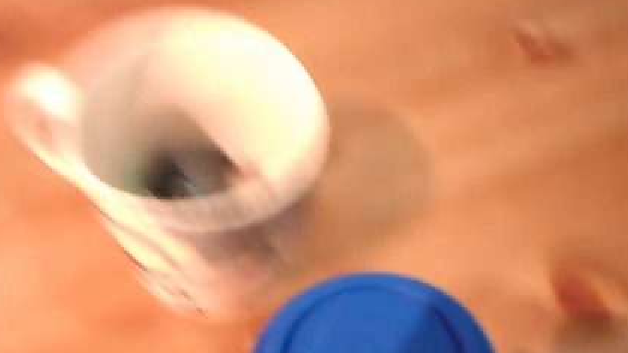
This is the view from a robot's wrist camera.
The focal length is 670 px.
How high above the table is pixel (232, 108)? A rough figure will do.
It's 2 in up.
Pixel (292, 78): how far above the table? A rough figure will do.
Its height is 3 in.
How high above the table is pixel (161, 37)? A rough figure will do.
It's 3 in up.
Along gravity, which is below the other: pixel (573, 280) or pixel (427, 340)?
Pixel (573, 280) is lower.
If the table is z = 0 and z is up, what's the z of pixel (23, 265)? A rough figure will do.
It's 0 in up.
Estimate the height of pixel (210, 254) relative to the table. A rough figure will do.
It's 2 in up.
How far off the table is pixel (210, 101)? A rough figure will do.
It's 2 in up.
